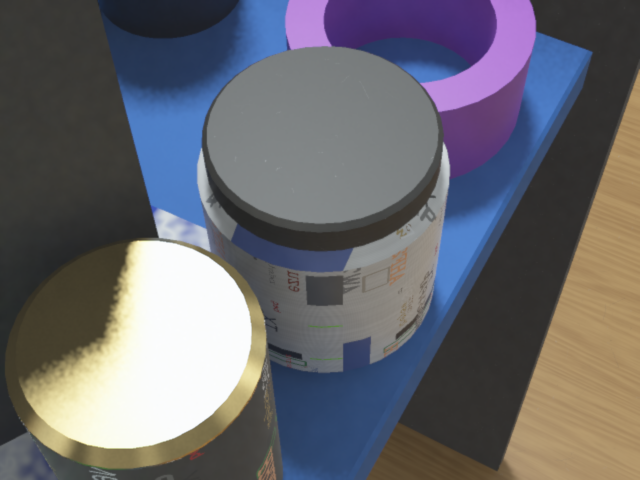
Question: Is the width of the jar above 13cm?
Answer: No.

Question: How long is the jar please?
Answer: 12.3cm.

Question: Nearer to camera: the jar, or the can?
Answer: The can.

